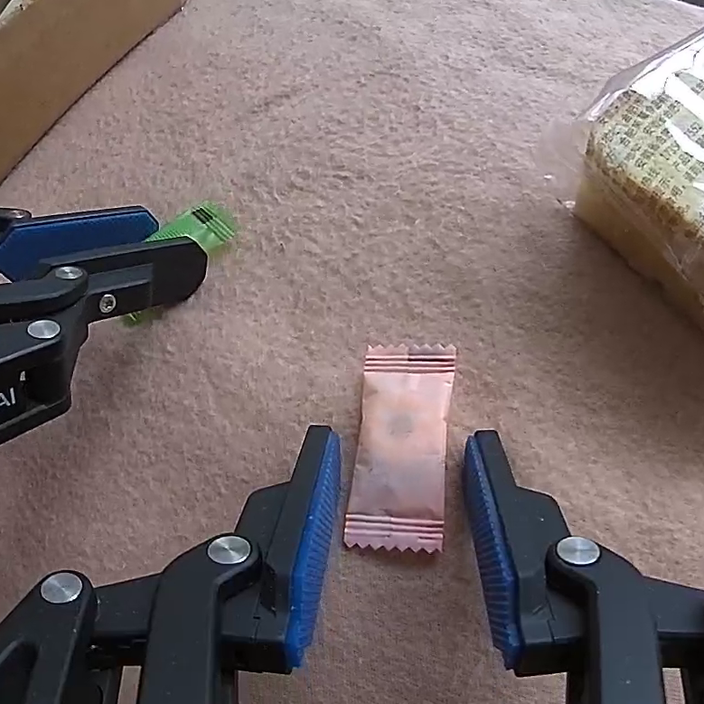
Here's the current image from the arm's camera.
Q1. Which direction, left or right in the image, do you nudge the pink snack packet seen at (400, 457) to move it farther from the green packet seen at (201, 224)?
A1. right

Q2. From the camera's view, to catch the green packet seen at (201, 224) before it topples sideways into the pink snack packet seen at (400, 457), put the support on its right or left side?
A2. right

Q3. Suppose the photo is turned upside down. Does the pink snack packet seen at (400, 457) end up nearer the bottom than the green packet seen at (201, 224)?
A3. no

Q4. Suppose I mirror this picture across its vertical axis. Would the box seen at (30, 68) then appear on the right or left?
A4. right

